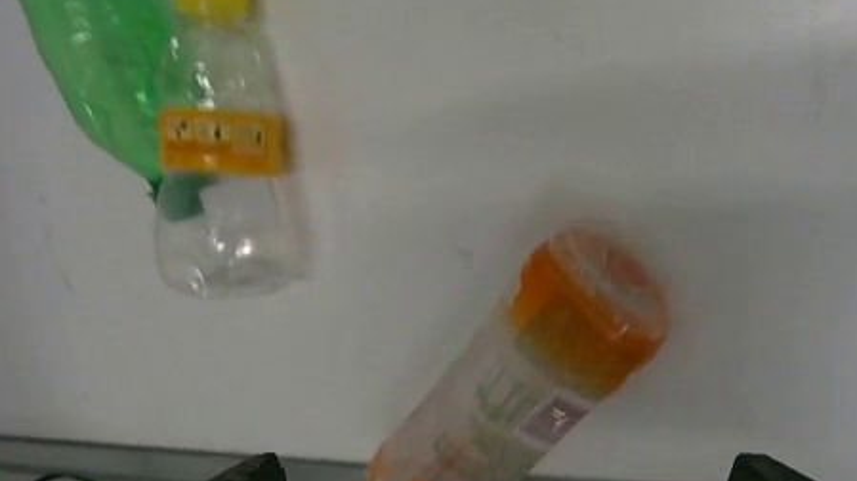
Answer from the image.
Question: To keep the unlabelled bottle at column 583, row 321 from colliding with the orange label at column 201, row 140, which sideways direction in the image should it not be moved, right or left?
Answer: left

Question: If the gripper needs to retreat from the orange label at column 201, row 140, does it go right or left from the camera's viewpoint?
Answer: right

